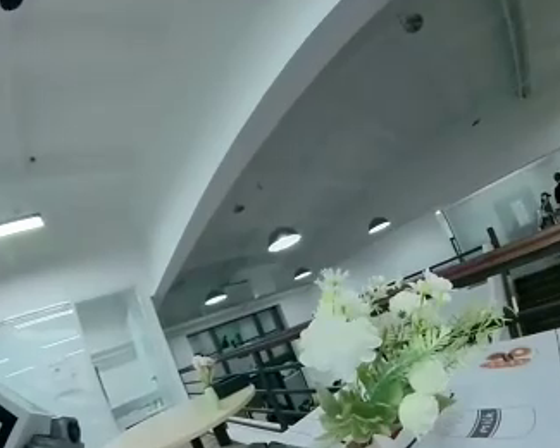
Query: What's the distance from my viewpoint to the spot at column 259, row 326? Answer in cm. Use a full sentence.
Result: The spot at column 259, row 326 sits 522.6 cm from the camera.
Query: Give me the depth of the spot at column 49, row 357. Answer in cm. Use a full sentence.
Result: Looking through the camera, the spot at column 49, row 357 is about 220.7 cm away.
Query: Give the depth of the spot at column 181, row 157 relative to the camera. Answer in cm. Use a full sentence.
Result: In this image, the depth of the spot at column 181, row 157 is roughly 231.9 cm.
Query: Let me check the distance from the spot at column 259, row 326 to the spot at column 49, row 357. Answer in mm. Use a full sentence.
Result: The 3D distance between the spot at column 259, row 326 and the spot at column 49, row 357 comes to 3922 mm.
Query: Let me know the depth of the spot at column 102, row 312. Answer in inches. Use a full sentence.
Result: The depth of the spot at column 102, row 312 is 115.8 in.
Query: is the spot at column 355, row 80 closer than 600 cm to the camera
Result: Yes
